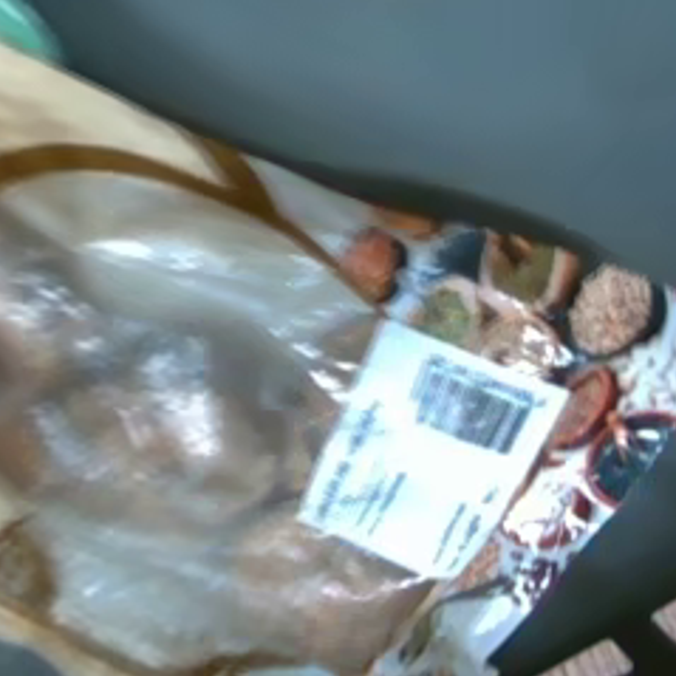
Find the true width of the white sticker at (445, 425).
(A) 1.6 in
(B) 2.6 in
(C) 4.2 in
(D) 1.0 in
A
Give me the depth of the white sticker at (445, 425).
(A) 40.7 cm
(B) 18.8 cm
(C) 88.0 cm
B
